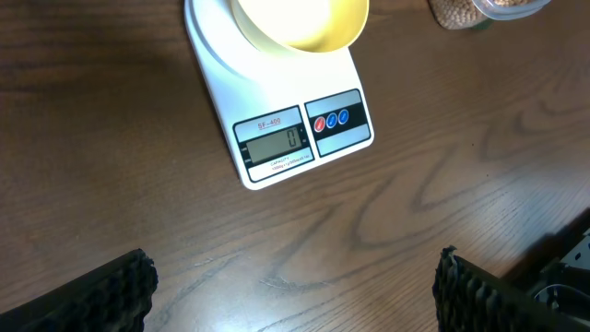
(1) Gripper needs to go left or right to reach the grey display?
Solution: Left.
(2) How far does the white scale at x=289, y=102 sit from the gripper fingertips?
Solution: 20.9 centimeters.
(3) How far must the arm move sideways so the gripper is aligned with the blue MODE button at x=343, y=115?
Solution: 4.7 centimeters to the right.
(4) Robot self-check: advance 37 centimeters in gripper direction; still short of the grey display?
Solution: No.
